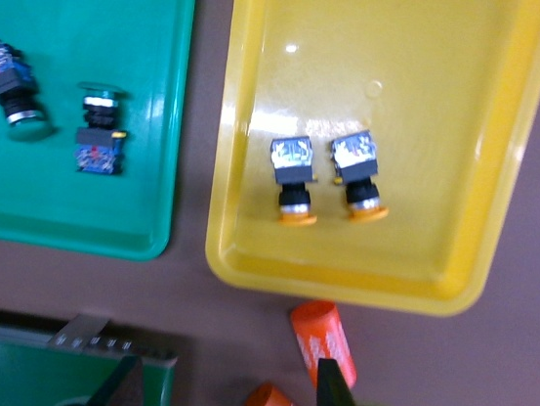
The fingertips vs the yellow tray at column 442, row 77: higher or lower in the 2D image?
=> Lower.
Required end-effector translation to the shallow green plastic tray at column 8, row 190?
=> Left: 23.5 centimeters; up: 8.1 centimeters; forward: 22.3 centimeters.
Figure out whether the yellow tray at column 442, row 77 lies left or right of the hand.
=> Right.
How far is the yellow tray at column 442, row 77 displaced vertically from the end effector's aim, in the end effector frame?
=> Up: 18.2 centimeters.
